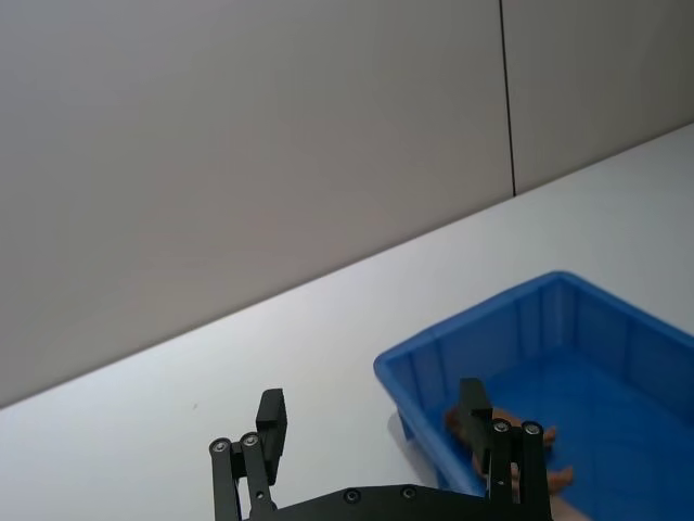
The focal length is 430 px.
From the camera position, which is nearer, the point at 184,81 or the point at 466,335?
the point at 466,335

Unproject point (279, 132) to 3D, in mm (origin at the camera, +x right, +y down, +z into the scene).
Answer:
(-78, -135, 479)

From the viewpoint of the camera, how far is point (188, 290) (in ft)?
1.642

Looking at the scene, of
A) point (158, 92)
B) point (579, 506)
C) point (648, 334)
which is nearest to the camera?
point (579, 506)

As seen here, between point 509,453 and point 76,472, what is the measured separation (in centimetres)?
36.9

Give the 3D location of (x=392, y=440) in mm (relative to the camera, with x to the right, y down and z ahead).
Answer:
(33, 143, 327)

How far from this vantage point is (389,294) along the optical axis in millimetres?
486

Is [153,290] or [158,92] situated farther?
[153,290]

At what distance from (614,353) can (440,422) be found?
0.439ft

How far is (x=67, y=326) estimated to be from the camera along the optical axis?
18.05 inches

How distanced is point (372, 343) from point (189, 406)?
0.181 meters

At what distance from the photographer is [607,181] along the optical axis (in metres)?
0.606

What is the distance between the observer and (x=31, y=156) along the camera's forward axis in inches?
15.50

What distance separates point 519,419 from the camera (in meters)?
0.300

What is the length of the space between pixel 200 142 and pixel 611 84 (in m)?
0.586

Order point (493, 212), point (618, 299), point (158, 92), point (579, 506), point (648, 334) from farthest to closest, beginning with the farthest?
point (493, 212) → point (158, 92) → point (618, 299) → point (648, 334) → point (579, 506)

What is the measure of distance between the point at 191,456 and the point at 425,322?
0.240 meters

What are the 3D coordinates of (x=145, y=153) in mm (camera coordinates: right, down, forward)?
(-208, -103, 436)

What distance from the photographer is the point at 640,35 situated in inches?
24.00

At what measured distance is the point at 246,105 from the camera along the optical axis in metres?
0.457

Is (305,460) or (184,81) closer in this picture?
(305,460)

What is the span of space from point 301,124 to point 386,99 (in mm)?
108

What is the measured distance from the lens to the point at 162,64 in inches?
16.39
